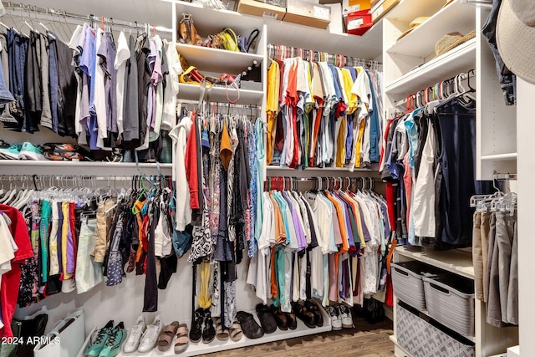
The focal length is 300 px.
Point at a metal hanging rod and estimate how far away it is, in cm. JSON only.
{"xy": [318, 56], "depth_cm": 211.9}
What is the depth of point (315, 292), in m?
1.998
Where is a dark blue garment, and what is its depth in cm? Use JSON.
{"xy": [458, 170], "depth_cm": 151.6}
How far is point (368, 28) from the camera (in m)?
2.046
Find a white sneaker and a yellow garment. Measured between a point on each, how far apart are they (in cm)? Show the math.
White sneaker: at (135, 336), depth ≈ 185.5 cm
Yellow garment: at (272, 108), depth ≈ 190.7 cm
Difference across the image ≈ 168.0 cm
Depth difference = 190.7 - 185.5 = 5.2 cm
Distance = sqrt(difference across the image^2 + depth difference^2) = sqrt(168.0^2 + 5.2^2) = 168.1 cm
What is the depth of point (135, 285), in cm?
203.7
